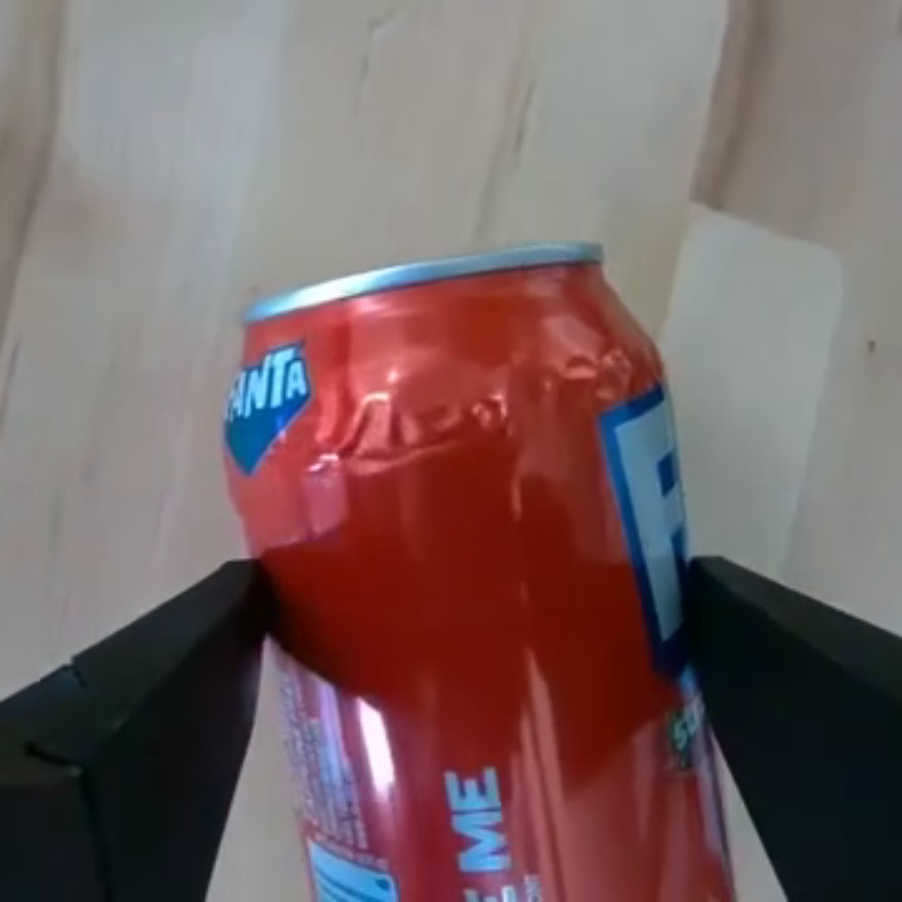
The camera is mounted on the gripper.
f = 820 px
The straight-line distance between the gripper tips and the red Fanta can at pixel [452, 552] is 0.025 m.
